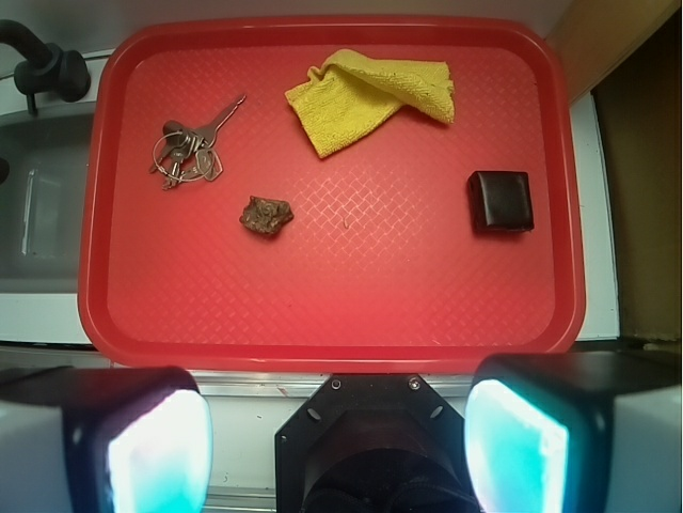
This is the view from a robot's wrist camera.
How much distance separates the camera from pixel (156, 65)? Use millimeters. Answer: 323 millimeters
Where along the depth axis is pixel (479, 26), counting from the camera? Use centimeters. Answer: 30.3 centimeters
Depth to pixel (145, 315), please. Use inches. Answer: 11.7 inches
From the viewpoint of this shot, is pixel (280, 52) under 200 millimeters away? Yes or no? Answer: no
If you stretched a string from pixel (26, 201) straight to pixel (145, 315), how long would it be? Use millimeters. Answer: 182 millimeters
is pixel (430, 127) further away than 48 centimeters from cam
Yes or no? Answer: no
